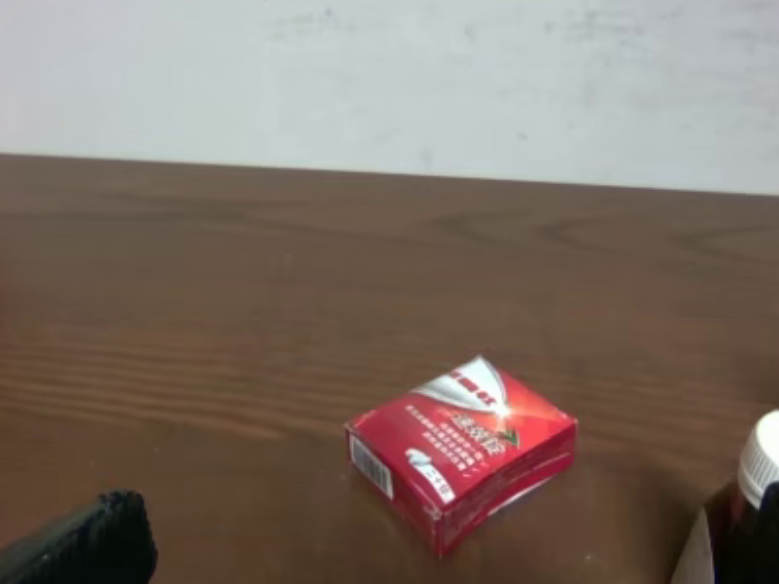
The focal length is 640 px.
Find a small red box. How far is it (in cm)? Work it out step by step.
Position in the image: (461, 446)
Edges: (385, 496), (532, 393)
Apparent size = √((532 − 385)² + (496 − 393)²) = 179 px
Real size ≈ 8.5 cm
Distance = focal length × real size ÷ apparent size = 640 × 8.5 ÷ 179 = 30.4 cm
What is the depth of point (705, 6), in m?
0.533
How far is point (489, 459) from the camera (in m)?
0.275
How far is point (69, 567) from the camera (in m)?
0.076
